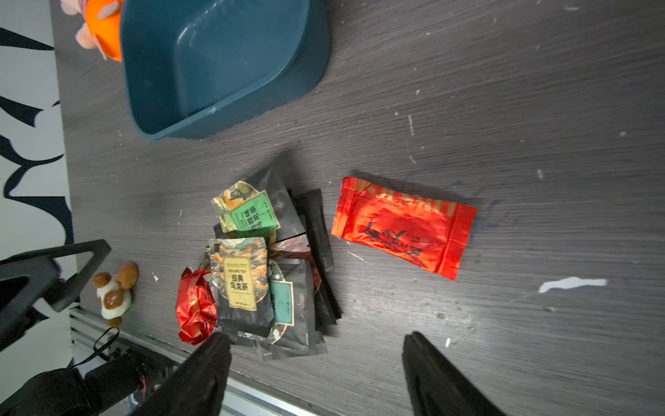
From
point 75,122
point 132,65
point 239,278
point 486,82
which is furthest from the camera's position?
point 75,122

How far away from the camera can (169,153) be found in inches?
14.12

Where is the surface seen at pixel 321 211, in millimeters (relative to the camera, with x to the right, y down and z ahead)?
(-3, 2, 239)

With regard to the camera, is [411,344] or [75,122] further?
[75,122]

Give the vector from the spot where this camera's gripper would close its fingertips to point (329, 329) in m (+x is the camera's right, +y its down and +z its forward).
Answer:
(0.005, 0.069, 0.152)

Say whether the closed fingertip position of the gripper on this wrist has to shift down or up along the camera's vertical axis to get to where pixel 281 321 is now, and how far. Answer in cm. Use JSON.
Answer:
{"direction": "down", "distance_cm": 5.1}

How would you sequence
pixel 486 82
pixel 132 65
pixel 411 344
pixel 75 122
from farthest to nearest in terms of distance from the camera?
pixel 75 122
pixel 132 65
pixel 486 82
pixel 411 344

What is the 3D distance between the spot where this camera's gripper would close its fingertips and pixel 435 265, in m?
0.12

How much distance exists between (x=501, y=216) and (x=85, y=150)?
0.74m

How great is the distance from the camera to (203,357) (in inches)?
3.13

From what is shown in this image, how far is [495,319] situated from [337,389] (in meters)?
0.17

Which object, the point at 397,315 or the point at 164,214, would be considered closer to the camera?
the point at 397,315

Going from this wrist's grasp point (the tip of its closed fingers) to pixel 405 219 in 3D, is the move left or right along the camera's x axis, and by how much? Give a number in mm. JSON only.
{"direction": "right", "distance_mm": 66}

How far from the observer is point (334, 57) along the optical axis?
22.2 cm

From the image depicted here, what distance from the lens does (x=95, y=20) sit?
0.29 m

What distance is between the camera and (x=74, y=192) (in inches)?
21.54

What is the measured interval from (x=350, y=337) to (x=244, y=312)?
11.1 centimetres

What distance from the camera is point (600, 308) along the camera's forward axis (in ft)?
0.49

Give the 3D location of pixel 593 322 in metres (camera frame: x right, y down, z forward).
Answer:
(0.177, 0.069, 0.152)

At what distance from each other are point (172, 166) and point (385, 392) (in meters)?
0.39

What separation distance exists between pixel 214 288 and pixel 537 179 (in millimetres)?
303

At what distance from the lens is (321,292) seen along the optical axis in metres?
0.23

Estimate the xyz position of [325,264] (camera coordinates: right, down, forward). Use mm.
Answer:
(2, 53, 241)

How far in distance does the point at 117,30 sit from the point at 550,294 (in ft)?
1.71

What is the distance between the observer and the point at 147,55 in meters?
0.29

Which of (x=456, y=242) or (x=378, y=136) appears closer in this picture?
(x=456, y=242)

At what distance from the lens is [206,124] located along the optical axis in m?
0.24
